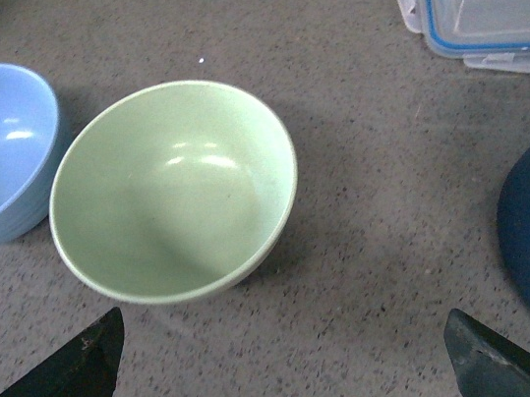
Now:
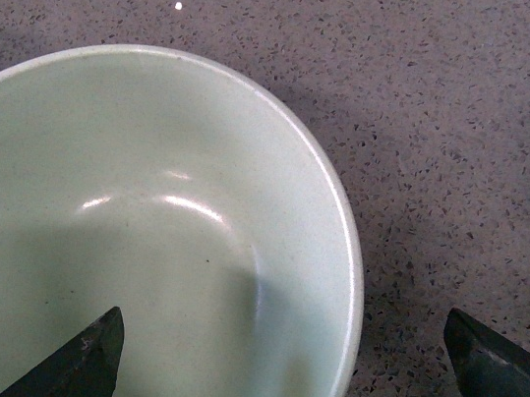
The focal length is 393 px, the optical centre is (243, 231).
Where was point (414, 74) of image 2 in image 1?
[345, 86]
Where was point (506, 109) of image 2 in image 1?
[400, 100]
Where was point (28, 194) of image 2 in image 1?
[130, 164]
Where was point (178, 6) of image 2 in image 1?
[201, 60]
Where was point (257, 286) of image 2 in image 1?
[258, 207]
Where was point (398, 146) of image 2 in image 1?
[336, 127]
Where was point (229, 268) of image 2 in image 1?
[242, 200]
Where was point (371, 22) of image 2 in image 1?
[318, 58]
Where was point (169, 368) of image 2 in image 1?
[212, 253]
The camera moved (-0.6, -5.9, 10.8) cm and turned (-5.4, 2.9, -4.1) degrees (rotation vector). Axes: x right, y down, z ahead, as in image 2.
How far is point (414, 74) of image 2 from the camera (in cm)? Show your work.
In image 1: (345, 86)
Lens distortion: small
Corrected for the turn = (345, 86) rotated by (5.4, -2.9, 4.1) degrees = (339, 52)
Shift in x = 339 - 414 = -75 px
Pixels from centre = 339 - 243 = 96 px
Depth = (focal length × move right - pixels from centre × move ahead) / shift = (393 × (-0.6) - 96 × 10.8) / (-75) = (-235.8 - 1036.8) / (-75) = -1272.6 / (-75) = 17.0 cm
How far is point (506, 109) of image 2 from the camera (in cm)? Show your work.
In image 1: (400, 100)
Lens distortion: small
Corrected for the turn = (400, 100) rotated by (5.4, -2.9, 4.1) degrees = (393, 72)
Shift in x = 393 - 506 = -113 px
Pixels from centre = 393 - 243 = 150 px
Depth = (focal length × move right - pixels from centre × move ahead) / shift = (393 × (-0.6) - 150 × 10.8) / (-113) = (-235.8 - 1620) / (-113) = -1855.8 / (-113) = 16.4 cm
